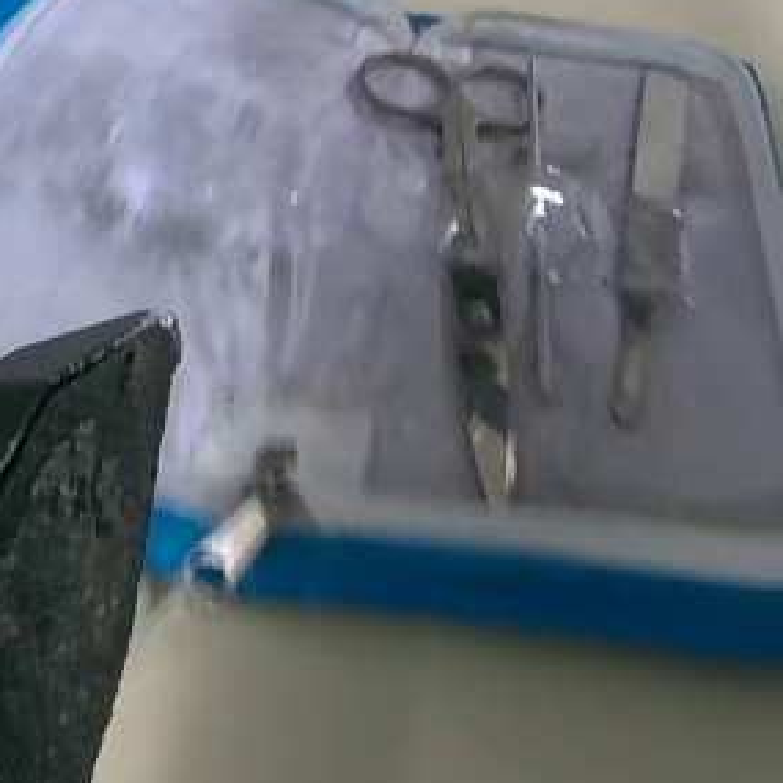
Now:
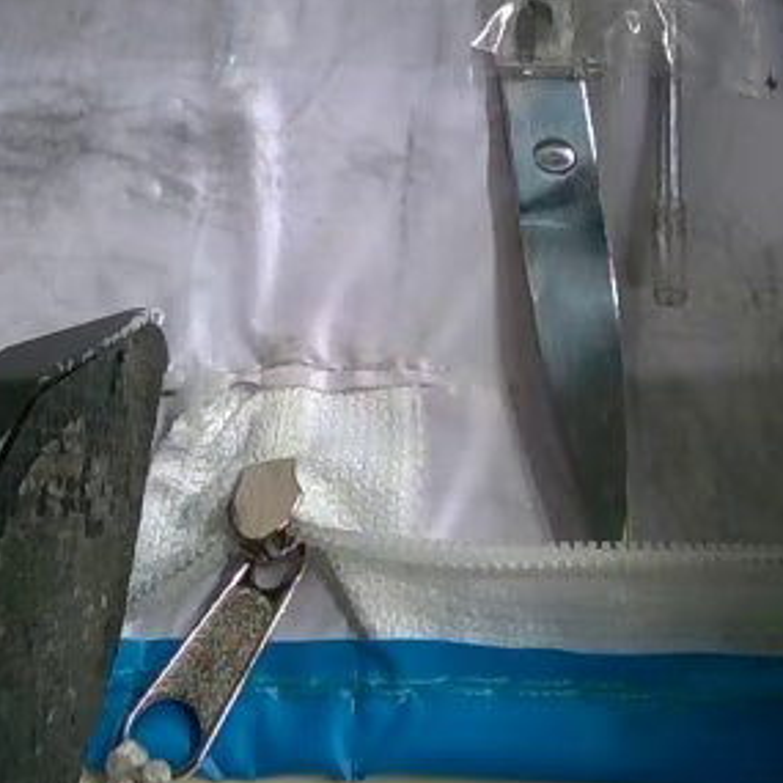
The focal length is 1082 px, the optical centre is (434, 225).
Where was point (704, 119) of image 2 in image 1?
[558, 307]
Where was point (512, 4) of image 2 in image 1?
[456, 223]
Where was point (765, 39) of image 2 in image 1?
[603, 270]
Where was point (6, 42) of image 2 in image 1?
[153, 181]
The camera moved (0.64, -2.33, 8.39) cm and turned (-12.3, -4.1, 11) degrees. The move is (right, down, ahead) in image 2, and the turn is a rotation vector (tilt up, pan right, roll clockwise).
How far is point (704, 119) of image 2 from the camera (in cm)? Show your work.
Same point in image 1: (558, 307)
Lens distortion: small
With the camera's turn undone = (558, 307) rotated by (12.3, 4.1, -11) degrees = (630, 41)
Disparity in y = 41 - 119 = -78 px
Pixels from centre = 41 - 225 = -184 px
Depth = (focal length * move down - pixels from centre * move ahead) / disparity = (1082 * (-2.33) - (-184) * 8.39) / (-78) = (-2521.06 - (-1543.76)) / (-78) = -977.3 / (-78) = 12.5 cm
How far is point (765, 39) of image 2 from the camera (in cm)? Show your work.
Same point in image 1: (603, 270)
Lens distortion: small
With the camera's turn undone = (603, 270) rotated by (12.3, 4.1, -11) degrees = (670, -6)
Disparity in x = 670 - 765 = -95 px
Pixels from centre = 670 - 434 = 236 px
Depth = (focal length * move right - pixels from centre * move ahead) / disparity = (1082 * 0.64 - 236 * 8.39) / (-95) = (692.48 - 1980.04) / (-95) = -1287.56 / (-95) = 13.6 cm
